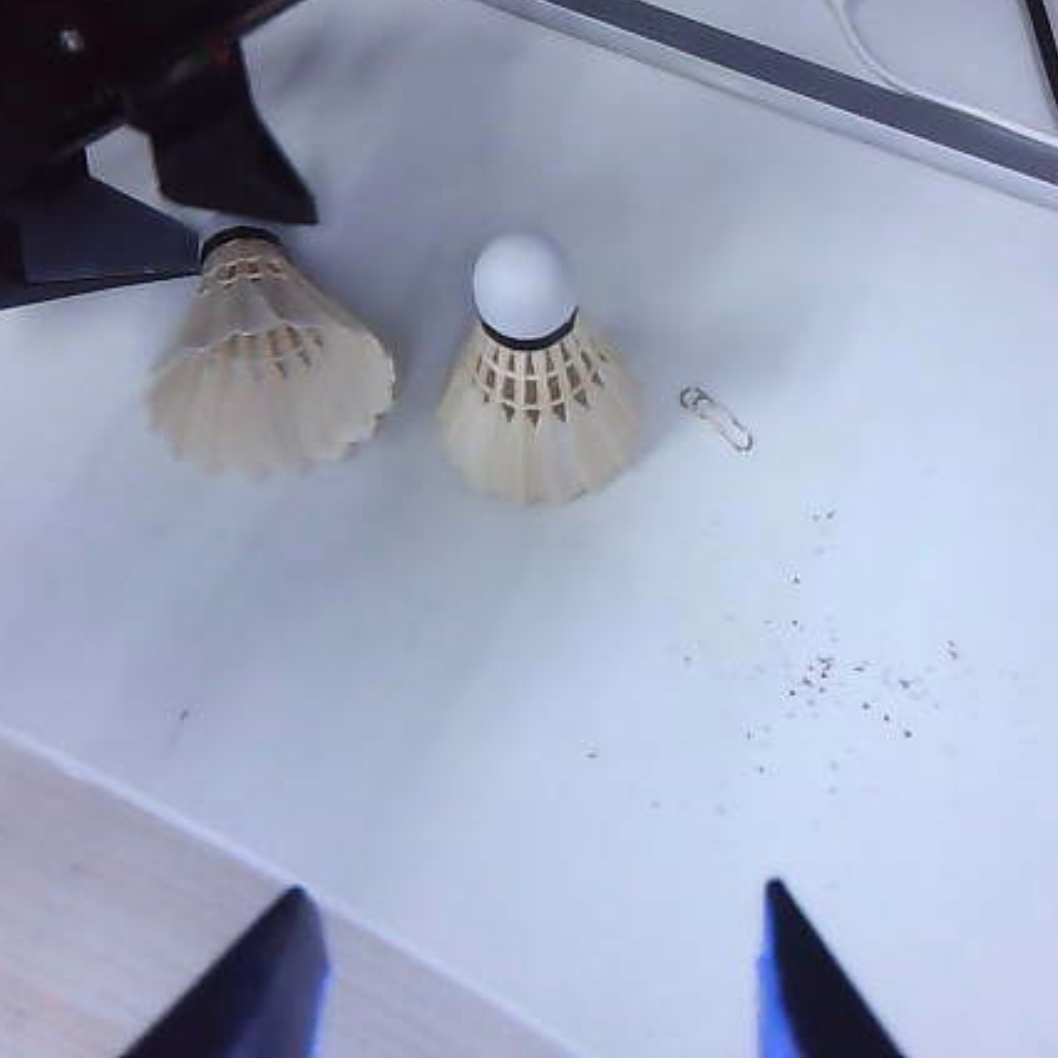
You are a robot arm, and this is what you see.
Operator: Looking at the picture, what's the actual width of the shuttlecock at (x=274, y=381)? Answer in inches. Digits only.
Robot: 2.5
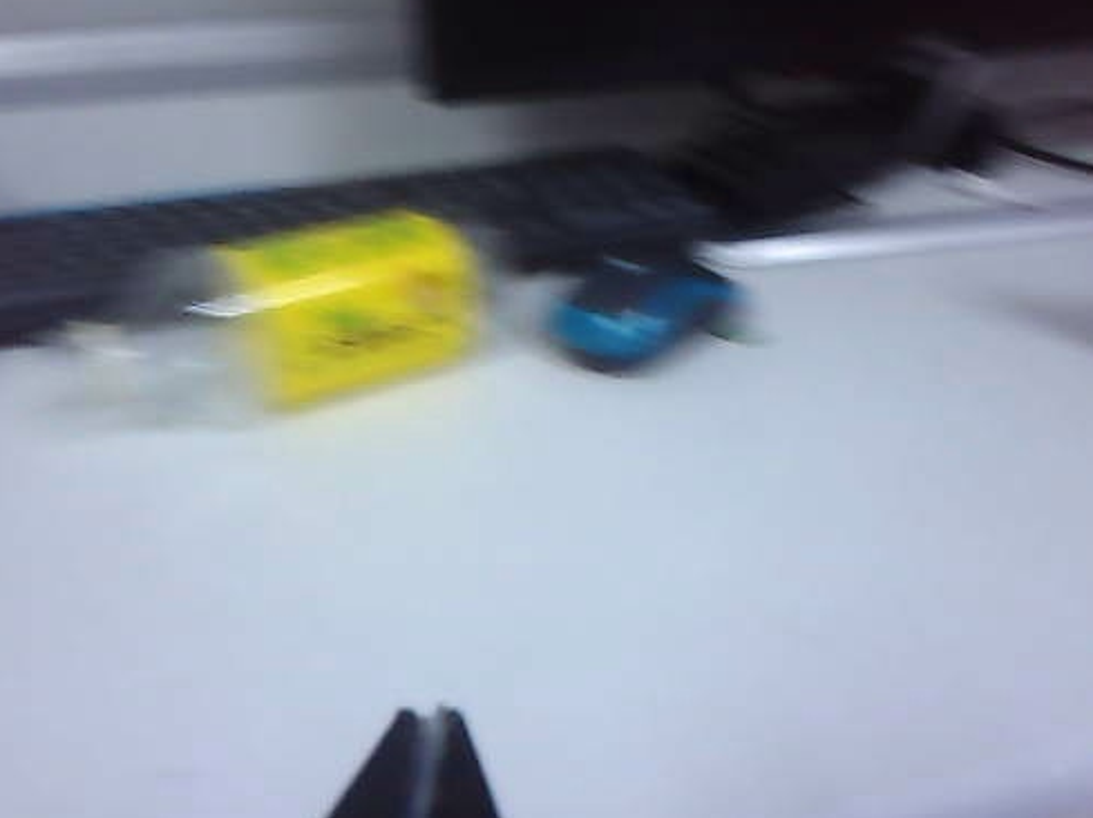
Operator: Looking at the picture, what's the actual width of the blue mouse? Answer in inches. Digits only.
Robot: 1.7
